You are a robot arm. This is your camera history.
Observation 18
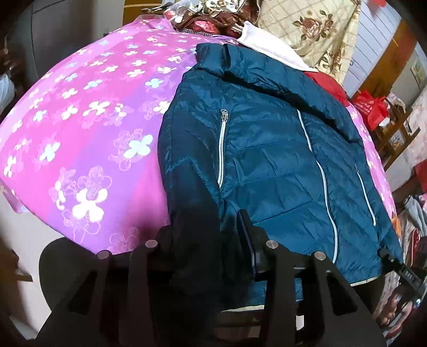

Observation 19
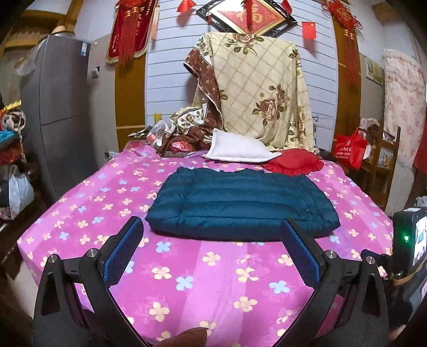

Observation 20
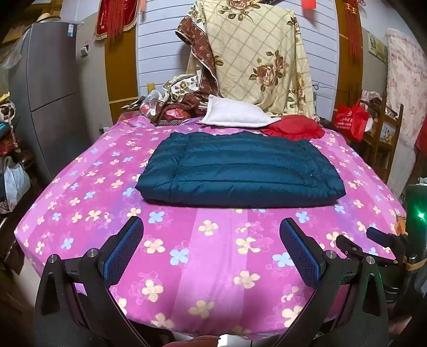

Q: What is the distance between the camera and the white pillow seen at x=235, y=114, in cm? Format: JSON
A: {"answer_cm": 85.4}
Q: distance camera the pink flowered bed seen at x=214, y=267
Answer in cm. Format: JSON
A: {"answer_cm": 26.0}
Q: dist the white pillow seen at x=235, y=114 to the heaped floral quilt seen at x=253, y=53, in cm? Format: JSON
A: {"answer_cm": 55.6}
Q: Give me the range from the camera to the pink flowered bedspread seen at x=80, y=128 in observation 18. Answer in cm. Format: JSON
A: {"answer_cm": 18.8}
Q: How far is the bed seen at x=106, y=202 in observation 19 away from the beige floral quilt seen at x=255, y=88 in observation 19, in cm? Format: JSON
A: {"answer_cm": 117.7}
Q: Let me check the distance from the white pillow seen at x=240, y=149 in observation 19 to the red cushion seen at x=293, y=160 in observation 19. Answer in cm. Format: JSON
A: {"answer_cm": 31.5}
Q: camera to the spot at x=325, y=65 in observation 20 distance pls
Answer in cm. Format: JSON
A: {"answer_cm": 94.0}
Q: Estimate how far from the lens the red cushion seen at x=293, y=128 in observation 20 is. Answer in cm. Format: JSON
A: {"answer_cm": 75.5}
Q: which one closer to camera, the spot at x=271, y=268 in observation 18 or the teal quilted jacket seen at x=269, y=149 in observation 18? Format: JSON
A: {"answer": "spot at x=271, y=268 in observation 18"}
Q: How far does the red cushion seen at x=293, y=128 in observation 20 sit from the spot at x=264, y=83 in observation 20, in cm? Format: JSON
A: {"answer_cm": 46.5}
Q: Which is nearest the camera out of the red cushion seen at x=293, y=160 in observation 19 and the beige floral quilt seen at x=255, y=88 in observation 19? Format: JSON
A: {"answer": "red cushion"}
